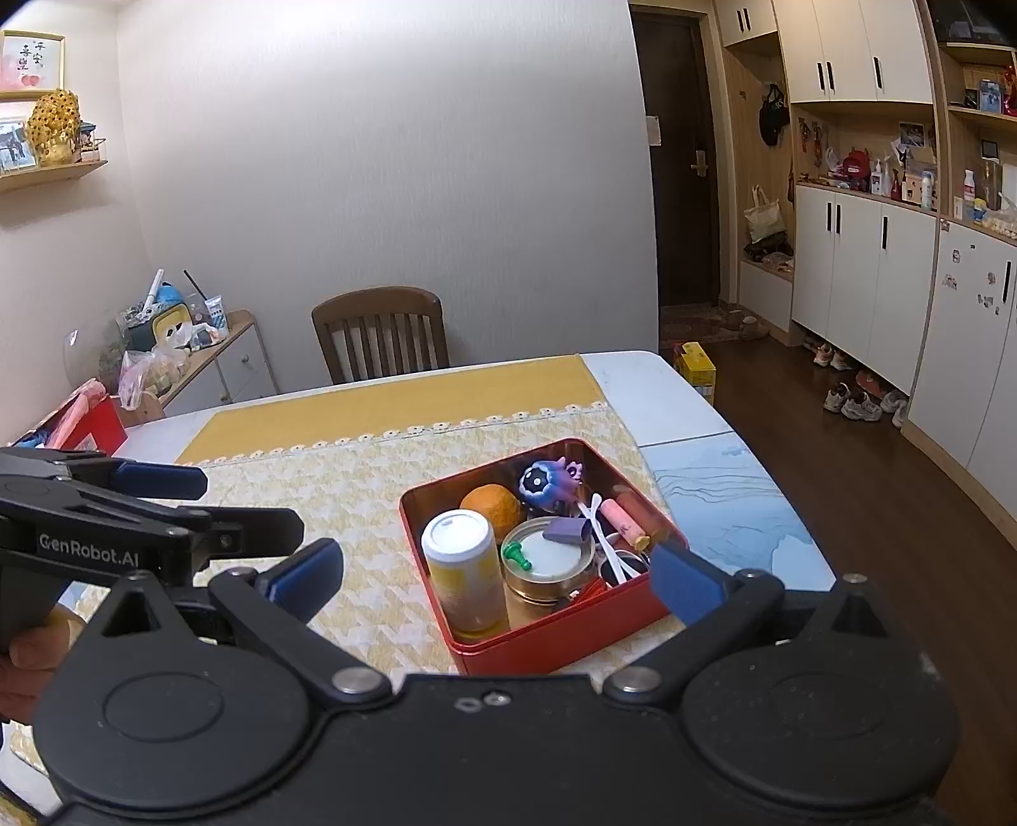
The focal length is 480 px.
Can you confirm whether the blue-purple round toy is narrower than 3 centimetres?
No.
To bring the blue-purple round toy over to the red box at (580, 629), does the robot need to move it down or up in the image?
Down.
